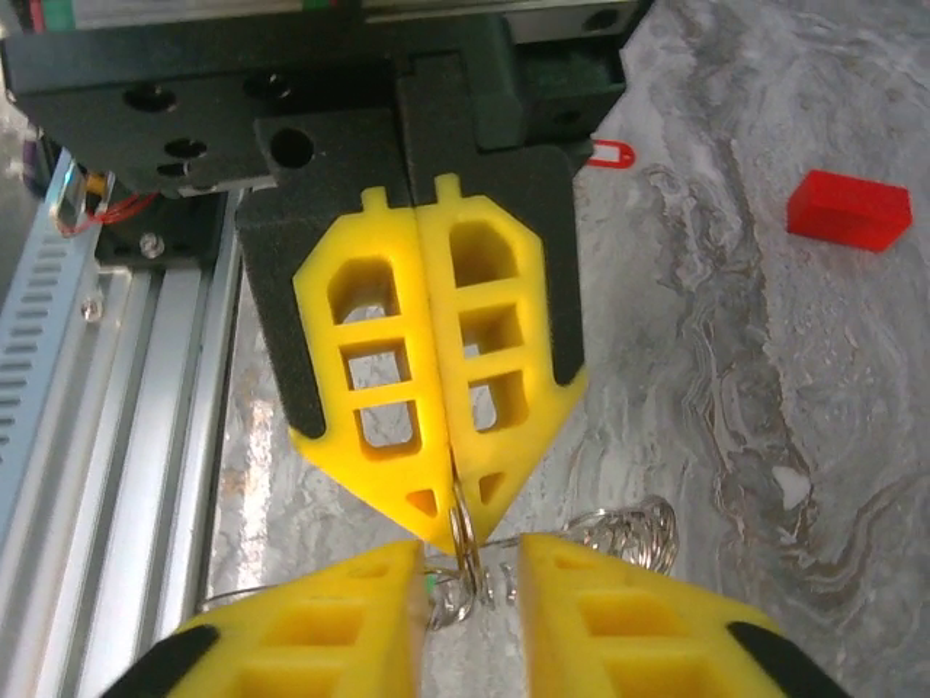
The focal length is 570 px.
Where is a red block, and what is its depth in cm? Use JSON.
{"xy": [840, 210], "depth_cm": 33.9}
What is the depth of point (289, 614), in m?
0.07
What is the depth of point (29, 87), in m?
0.07
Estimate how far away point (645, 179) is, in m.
0.39
